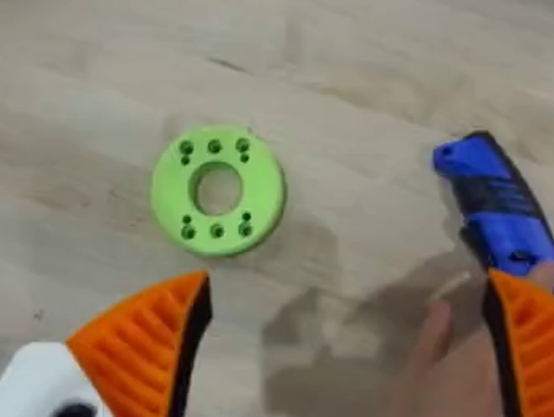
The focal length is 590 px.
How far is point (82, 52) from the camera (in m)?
0.386
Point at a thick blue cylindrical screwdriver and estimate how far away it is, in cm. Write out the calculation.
Pixel: (498, 225)
Edge pixels: (466, 241), (536, 202)
Apparent span = sqrt((536 - 466)^2 + (241 - 202)^2) = 80 px
Actual span ≈ 4.8 cm
Depth = focal length * actual span / apparent span = 590 * 4.8 / 80 = 35.4 cm
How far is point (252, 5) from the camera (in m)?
0.389
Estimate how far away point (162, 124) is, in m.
0.393
